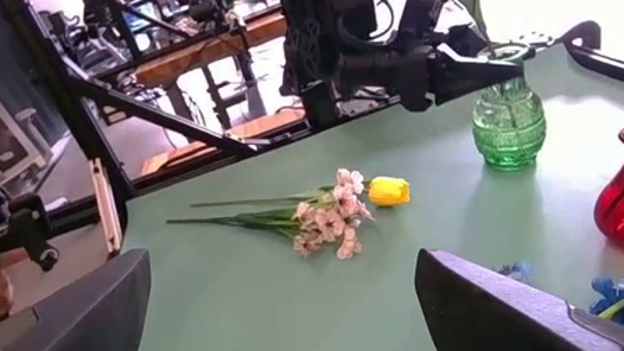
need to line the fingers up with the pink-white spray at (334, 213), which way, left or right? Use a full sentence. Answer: In the photo, the pink-white spray at (334, 213) is found to the right of the gripper.
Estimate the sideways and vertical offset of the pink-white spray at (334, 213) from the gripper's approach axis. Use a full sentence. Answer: To line the gripper up with the pink-white spray at (334, 213) in its own frame, it should move 8.3 centimeters right and 14.4 centimeters down.
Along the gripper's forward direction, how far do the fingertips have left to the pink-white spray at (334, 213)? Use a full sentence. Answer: The pink-white spray at (334, 213) lies ahead of the gripper tips, along the gripper axis, by 37.6 centimeters.
